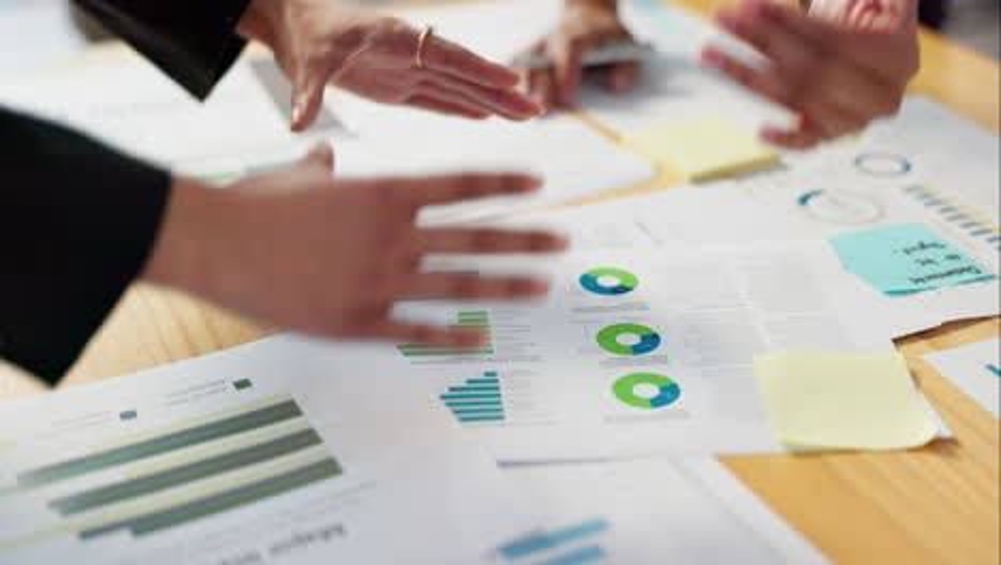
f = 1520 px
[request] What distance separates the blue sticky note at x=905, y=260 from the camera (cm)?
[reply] Estimated at 73.5 centimeters.
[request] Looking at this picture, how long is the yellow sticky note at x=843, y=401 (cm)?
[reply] 7.6 centimeters end to end.
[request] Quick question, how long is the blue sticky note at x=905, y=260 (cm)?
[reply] Somewhere around 8.0 centimeters.
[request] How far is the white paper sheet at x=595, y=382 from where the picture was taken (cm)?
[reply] 64.7 centimeters.
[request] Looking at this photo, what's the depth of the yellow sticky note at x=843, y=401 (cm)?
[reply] 63.6 centimeters, roughly.
